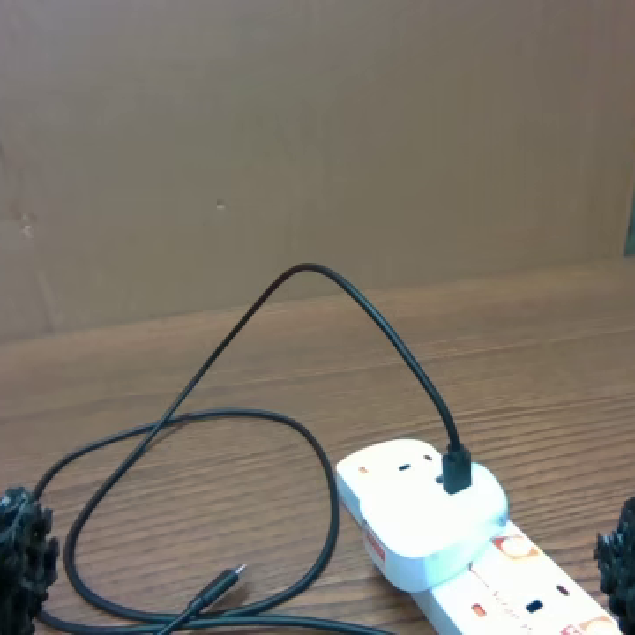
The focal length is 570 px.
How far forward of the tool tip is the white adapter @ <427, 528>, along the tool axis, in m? 0.127
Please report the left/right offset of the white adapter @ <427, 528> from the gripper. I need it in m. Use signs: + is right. 0.040
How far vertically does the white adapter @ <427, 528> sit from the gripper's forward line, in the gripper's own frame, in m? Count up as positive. -0.127
